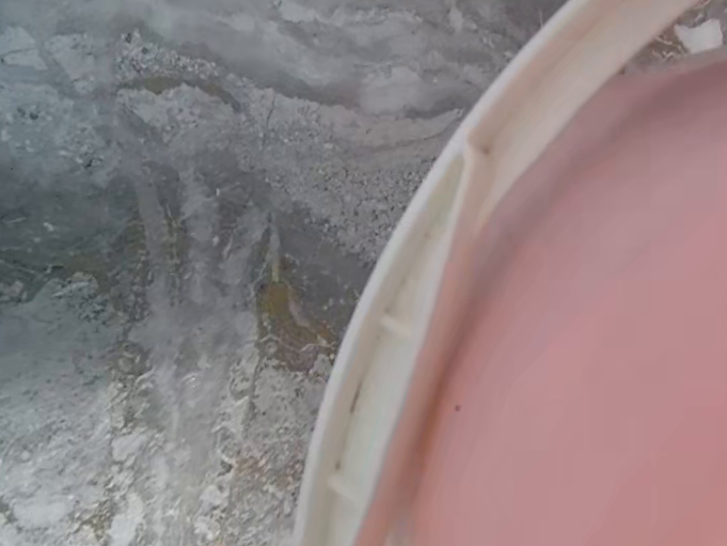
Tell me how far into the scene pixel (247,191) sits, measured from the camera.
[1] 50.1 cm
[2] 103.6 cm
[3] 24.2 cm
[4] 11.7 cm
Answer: [3]
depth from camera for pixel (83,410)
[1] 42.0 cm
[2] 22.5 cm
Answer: [2]
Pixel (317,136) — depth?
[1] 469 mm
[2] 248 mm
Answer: [2]
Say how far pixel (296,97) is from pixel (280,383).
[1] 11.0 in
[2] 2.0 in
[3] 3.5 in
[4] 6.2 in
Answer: [3]
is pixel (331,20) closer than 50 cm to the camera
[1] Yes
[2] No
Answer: [1]
